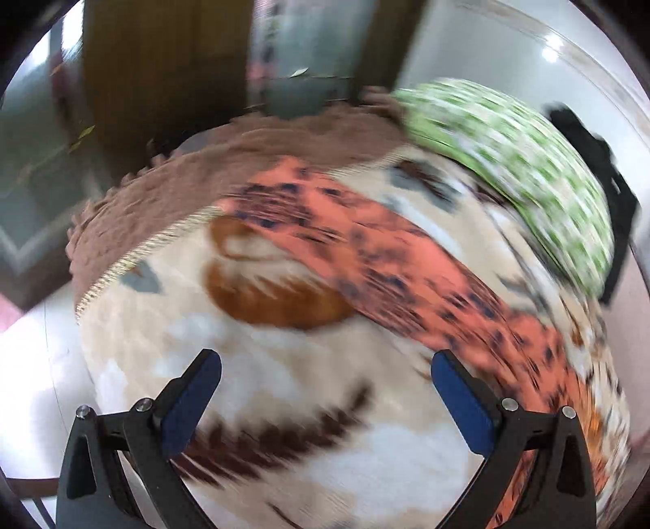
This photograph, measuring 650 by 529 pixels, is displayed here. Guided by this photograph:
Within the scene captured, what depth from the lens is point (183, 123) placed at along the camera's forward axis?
47.5 centimetres

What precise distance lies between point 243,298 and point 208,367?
3.63 inches

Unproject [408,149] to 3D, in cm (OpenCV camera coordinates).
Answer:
(14.4, -22.4, 36.8)

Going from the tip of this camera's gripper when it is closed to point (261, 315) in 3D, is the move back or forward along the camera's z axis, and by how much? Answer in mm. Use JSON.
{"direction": "forward", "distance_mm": 51}

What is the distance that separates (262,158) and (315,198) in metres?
0.089

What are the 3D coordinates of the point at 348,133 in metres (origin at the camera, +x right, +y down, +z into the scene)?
(0.038, -0.226, 0.335)

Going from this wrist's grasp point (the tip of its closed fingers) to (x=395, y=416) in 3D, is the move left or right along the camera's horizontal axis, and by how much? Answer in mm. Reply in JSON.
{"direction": "right", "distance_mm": 54}

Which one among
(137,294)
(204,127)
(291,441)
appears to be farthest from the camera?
(204,127)

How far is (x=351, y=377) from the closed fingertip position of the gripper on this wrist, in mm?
61

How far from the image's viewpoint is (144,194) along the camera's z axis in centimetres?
20.9

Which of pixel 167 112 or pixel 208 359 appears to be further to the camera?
pixel 167 112

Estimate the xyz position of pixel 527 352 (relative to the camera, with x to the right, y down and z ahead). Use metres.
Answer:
(0.237, 0.084, 0.210)

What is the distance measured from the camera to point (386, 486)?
0.442ft

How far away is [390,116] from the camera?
15.24 inches

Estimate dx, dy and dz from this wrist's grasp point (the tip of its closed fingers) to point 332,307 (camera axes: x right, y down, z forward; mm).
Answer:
(7, -13, 66)

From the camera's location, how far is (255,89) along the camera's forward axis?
52.2 centimetres

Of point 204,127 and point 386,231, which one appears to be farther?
point 204,127

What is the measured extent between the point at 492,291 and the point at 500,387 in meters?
0.118

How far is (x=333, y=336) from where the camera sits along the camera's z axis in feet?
0.611

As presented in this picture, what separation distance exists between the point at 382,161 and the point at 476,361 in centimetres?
28.8

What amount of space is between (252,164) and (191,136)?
470mm

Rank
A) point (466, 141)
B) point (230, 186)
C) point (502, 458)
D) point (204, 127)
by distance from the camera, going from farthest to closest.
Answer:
point (204, 127) → point (466, 141) → point (230, 186) → point (502, 458)

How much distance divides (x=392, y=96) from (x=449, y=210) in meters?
0.294

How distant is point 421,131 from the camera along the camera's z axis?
33.8 cm

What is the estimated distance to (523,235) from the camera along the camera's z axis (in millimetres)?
331

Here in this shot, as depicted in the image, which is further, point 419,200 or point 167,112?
point 167,112

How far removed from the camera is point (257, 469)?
13.0 centimetres
